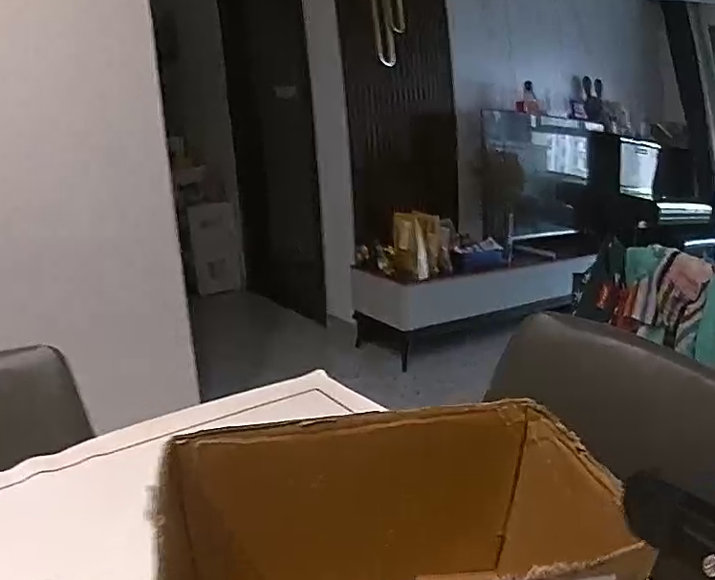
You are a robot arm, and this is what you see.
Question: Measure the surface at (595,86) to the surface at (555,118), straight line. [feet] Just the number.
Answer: 2

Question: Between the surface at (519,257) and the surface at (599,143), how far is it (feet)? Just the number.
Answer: 4

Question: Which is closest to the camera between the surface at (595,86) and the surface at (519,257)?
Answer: surface at (519,257)

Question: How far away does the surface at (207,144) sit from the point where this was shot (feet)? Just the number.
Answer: 12

